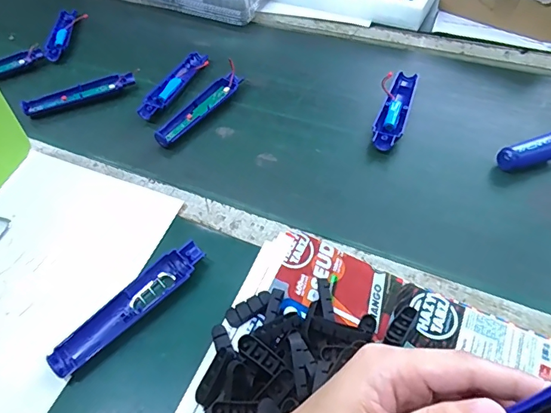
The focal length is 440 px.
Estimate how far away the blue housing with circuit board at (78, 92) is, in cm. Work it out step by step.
Edges: (23, 112), (134, 78)
Real span ≈ 18.8 cm
Apparent span = √((134 - 23)² + (112 - 78)²) = 116 px
Depth = focal length × real span / apparent span = 440 × 18.8 / 116 = 71.3 cm
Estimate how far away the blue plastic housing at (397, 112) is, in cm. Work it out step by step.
Edges: (401, 72), (382, 152)
Real span ≈ 11.9 cm
Apparent span = √((401 - 382)² + (152 - 72)²) = 82 px
Depth = focal length × real span / apparent span = 440 × 11.9 / 82 = 63.9 cm
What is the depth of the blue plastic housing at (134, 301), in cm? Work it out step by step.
Edges: (53, 371), (198, 247)
Real span ≈ 19.4 cm
Apparent span = √((198 - 53)² + (371 - 247)²) = 191 px
Depth = focal length × real span / apparent span = 440 × 19.4 / 191 = 44.7 cm
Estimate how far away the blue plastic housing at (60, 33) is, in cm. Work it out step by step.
Edges: (74, 10), (48, 61)
Real span ≈ 10.9 cm
Apparent span = √((74 - 48)² + (61 - 10)²) = 57 px
Depth = focal length × real span / apparent span = 440 × 10.9 / 57 = 84.1 cm
